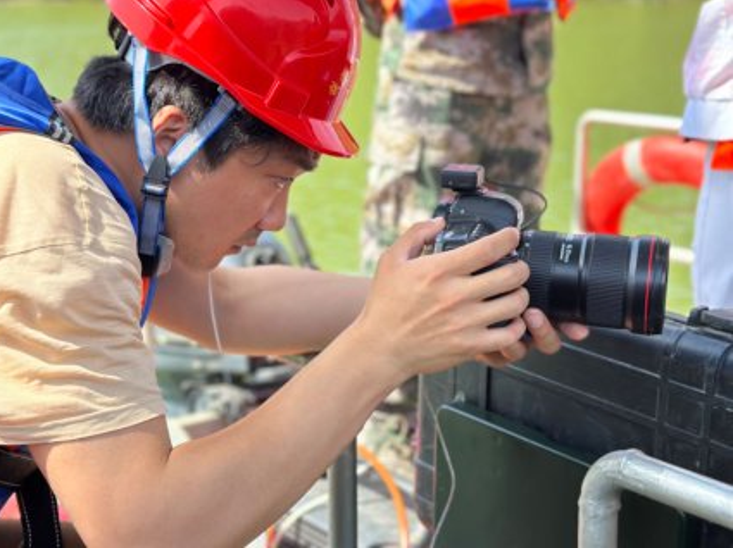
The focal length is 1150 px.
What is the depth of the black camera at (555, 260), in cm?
141.8
